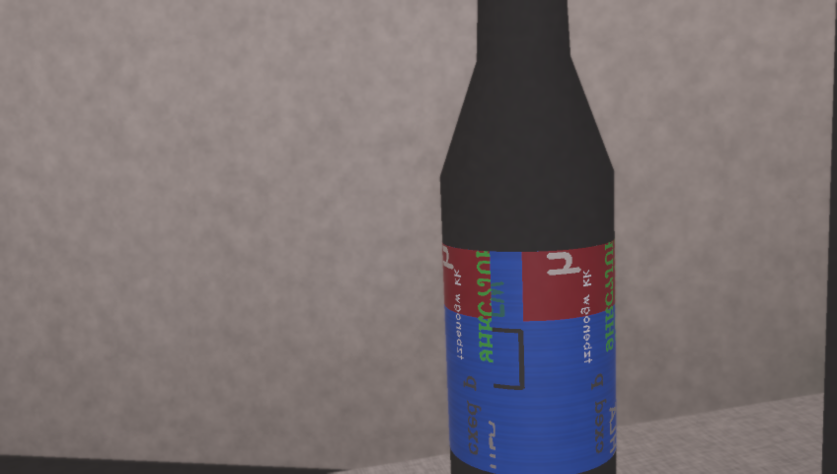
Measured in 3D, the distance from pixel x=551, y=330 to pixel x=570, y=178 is 0.05 m.
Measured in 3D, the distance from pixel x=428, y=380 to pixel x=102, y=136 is 1.42 m.
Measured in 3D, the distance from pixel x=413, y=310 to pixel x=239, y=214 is 0.68 m.
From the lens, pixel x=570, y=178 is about 0.24 m away.
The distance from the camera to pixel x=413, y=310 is 2.61 m.
